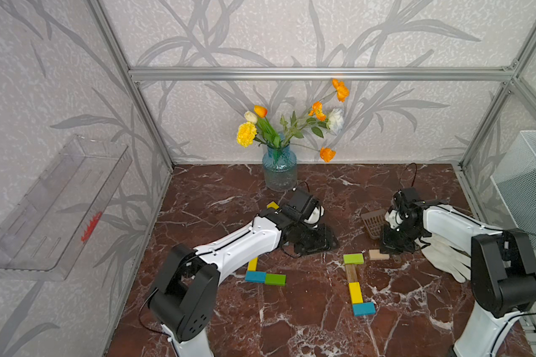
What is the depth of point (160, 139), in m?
1.15
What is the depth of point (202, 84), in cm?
101.3
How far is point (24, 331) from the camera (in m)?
0.64
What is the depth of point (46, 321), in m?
0.69
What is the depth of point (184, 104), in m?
1.07
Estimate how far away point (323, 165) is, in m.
1.24
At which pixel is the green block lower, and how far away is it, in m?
(270, 279), 0.920 m
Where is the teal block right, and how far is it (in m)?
(358, 309), 0.869 m
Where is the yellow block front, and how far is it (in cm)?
(354, 288), 90.0 cm
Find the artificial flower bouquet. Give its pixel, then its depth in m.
(254, 128), 0.922 m
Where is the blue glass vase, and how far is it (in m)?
(279, 164), 1.070 m
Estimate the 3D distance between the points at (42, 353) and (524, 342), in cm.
116.6
